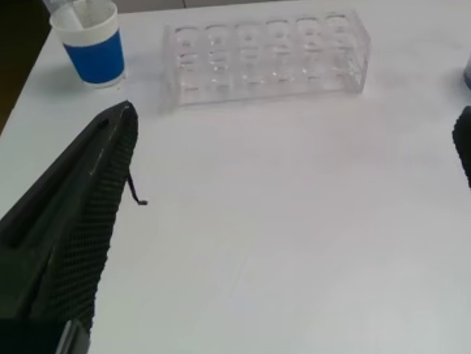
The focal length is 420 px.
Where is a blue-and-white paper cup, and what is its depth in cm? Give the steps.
Location: (94, 42)
Opposite edges: (81, 1), (93, 85)
Apparent size = √((93 - 81)² + (85 - 1)²) = 85 px
Actual size ≈ 10.4 cm
Distance from the camera = focal length × actual size / apparent size = 420 × 10.4 / 85 = 51.4 cm
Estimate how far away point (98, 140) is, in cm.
9.9
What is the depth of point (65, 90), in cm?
54.6
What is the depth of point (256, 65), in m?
0.49
